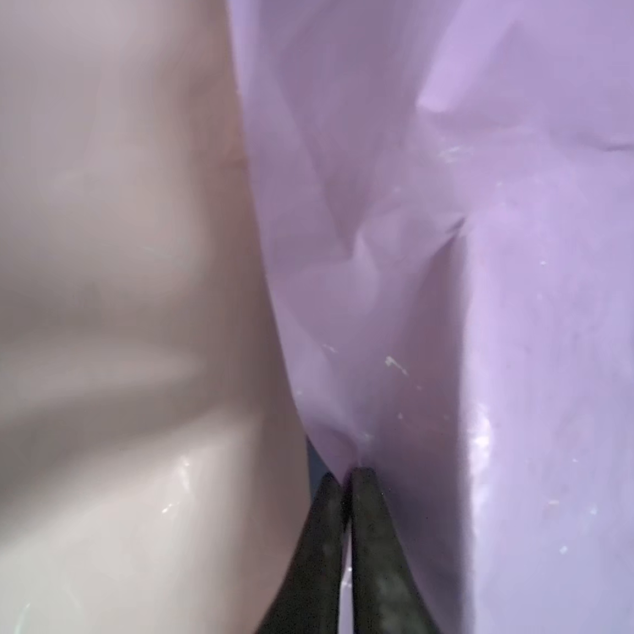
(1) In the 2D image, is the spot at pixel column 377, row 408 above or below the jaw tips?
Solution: Above
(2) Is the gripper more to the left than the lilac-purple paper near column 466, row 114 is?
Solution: Yes
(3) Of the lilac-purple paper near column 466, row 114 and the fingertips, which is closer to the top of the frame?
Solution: The lilac-purple paper near column 466, row 114
